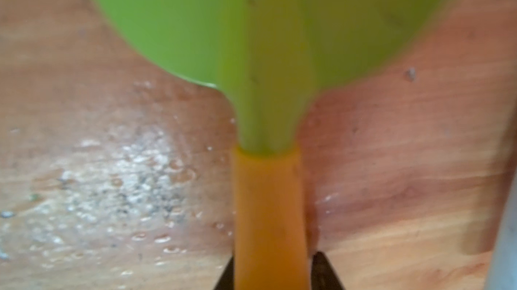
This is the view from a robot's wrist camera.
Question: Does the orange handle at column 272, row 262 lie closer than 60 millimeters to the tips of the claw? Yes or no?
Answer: yes

